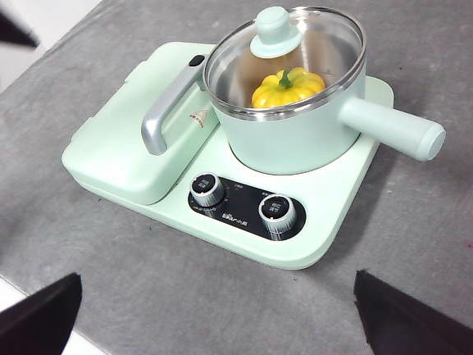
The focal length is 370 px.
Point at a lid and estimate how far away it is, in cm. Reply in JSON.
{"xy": [328, 45], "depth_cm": 37.7}
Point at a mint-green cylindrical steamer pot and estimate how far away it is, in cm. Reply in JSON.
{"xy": [297, 137], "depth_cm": 34.0}
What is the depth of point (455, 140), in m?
0.41
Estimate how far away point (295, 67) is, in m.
0.39
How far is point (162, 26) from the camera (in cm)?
79.0
